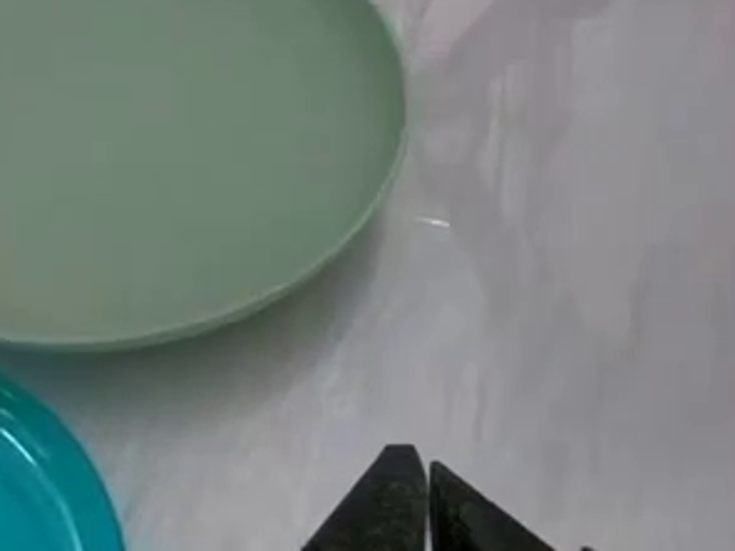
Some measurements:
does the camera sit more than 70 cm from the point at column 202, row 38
Nope
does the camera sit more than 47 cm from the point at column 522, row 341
Nope
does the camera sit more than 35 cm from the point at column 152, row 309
Nope
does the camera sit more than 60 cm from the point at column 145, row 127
Nope
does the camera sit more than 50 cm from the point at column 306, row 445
Nope
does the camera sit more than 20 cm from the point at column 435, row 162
Yep
